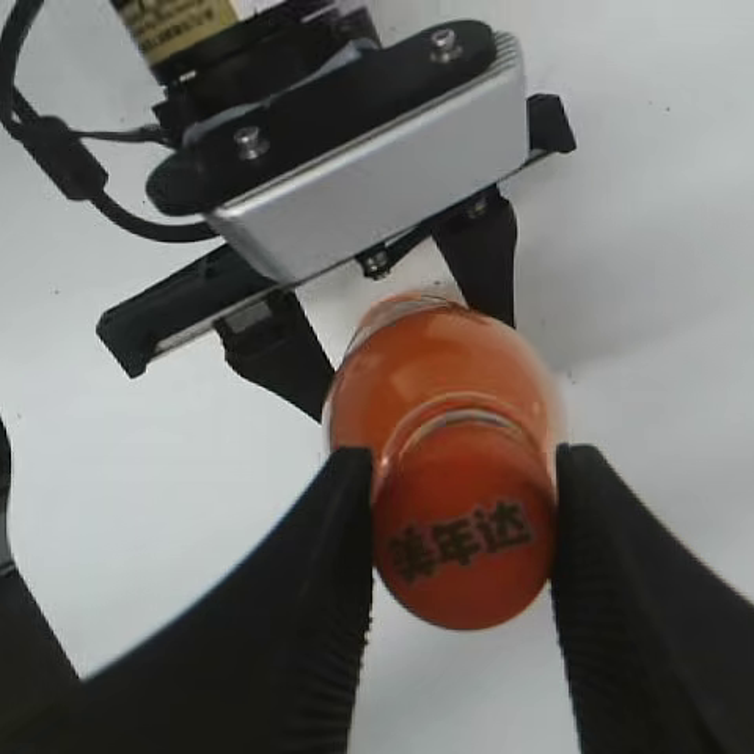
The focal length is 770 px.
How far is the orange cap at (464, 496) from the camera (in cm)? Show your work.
Real span ≈ 3.1 cm
Opposite edges: (464, 423), (464, 629)
Apparent span = 629 - 423 = 206 px
Distance from the camera = focal length × real span / apparent span = 770 × 3.1 / 206 = 11.6 cm
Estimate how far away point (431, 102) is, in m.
0.16
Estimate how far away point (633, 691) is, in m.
0.07
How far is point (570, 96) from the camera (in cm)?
36.4
